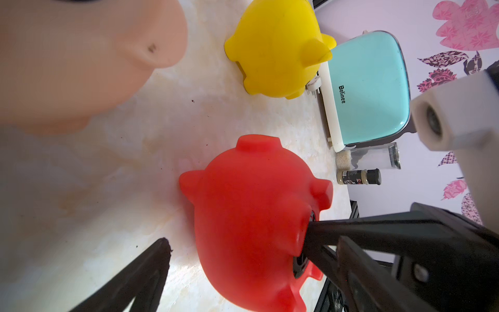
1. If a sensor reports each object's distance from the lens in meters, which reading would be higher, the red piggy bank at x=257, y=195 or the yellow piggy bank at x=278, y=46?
the yellow piggy bank
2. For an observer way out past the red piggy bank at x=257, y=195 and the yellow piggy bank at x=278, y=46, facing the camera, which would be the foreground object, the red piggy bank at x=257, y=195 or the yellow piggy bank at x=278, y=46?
the yellow piggy bank
